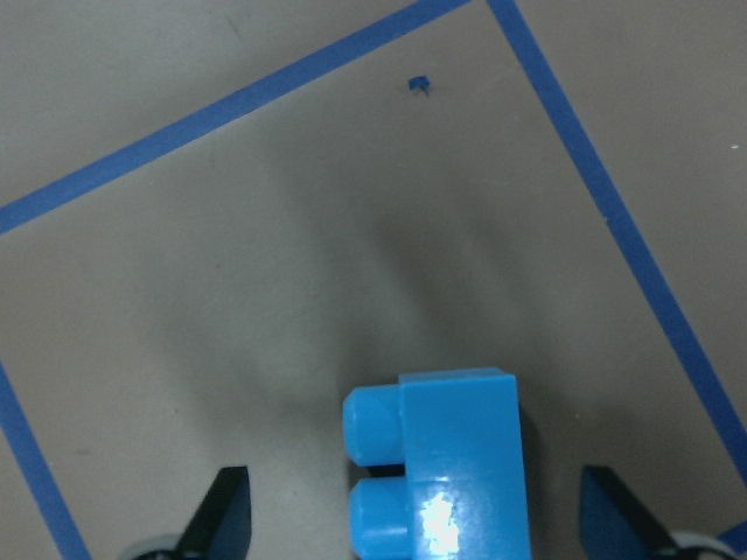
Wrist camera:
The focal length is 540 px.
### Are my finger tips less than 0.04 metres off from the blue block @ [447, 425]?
yes

